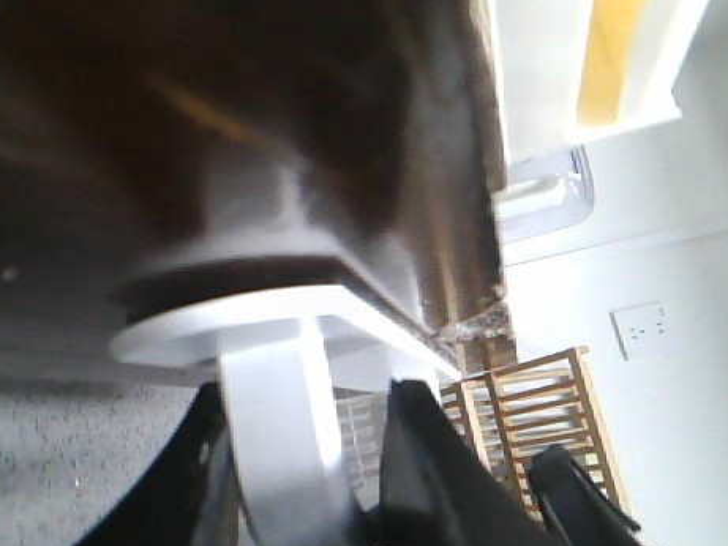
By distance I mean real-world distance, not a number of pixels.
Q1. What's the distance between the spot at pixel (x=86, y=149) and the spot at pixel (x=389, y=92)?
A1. 27 mm

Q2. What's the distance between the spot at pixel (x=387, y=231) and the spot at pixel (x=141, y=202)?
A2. 34 mm

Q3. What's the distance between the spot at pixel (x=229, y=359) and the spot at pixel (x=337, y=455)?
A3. 18 mm

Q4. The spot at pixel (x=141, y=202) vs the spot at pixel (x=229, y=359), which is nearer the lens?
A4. The spot at pixel (x=141, y=202)

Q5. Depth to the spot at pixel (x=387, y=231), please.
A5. 99 mm

